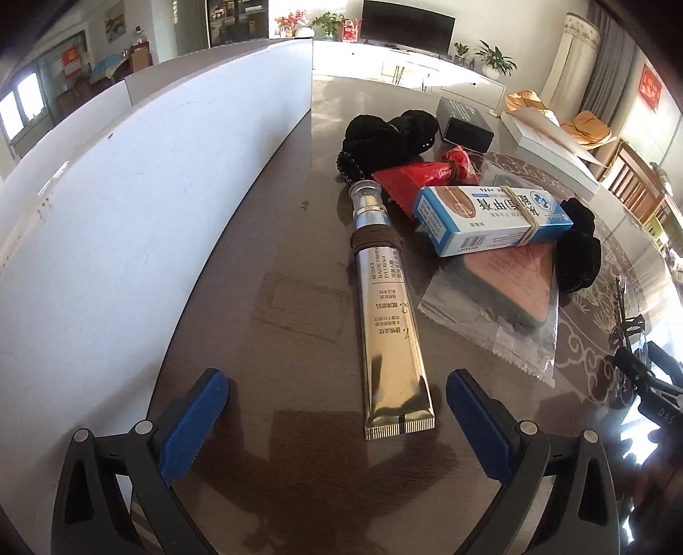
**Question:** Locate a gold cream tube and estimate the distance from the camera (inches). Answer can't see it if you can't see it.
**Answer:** (386, 324), 4.7 inches

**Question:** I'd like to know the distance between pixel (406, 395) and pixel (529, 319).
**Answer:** 3.9 inches

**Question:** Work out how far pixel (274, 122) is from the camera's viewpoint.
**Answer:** 7.3 inches

